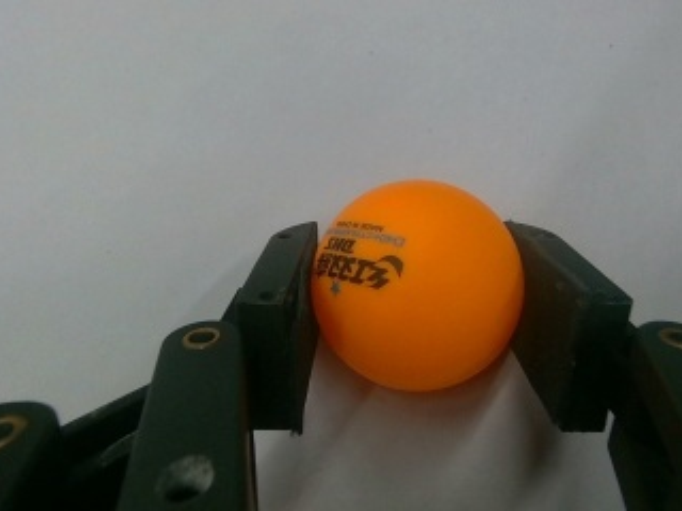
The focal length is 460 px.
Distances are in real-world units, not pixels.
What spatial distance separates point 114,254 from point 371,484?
0.275 feet

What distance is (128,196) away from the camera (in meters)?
0.13

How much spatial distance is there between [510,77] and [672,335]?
0.10 meters

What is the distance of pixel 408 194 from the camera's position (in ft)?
0.23

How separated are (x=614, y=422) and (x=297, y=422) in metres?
0.05

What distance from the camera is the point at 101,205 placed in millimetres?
128

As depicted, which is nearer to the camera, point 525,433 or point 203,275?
point 525,433

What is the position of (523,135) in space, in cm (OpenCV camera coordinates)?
(5.3, -3.5, 13.3)

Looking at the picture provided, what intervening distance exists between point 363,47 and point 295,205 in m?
0.07

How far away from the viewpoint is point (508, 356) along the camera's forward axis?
0.333ft

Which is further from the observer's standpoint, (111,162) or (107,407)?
(111,162)

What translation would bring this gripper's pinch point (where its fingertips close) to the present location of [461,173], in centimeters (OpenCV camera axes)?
(1.8, -2.5, 1.6)

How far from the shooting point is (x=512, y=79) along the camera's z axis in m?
0.14

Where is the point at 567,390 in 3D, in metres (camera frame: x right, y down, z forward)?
(0.035, 0.021, 0.070)

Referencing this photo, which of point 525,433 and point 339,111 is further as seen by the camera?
point 339,111

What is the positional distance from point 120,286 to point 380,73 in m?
0.10

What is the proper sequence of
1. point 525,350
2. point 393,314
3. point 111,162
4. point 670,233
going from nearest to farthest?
1. point 393,314
2. point 525,350
3. point 670,233
4. point 111,162

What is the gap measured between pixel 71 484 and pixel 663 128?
0.16 metres

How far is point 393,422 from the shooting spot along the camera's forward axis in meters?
0.10

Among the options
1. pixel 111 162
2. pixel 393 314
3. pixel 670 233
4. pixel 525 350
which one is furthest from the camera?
pixel 111 162

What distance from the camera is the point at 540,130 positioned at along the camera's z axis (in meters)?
0.13

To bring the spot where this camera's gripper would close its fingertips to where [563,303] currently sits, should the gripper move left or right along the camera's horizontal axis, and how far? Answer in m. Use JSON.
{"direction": "right", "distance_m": 0.020}

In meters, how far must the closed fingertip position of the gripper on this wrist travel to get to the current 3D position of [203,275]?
0.05

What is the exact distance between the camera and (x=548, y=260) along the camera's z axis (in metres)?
0.08

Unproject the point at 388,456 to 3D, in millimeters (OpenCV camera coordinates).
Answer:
(10, 41, 94)

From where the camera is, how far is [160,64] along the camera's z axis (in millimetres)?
154

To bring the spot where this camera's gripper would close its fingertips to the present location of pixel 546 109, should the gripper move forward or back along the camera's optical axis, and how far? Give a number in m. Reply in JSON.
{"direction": "forward", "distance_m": 0.026}
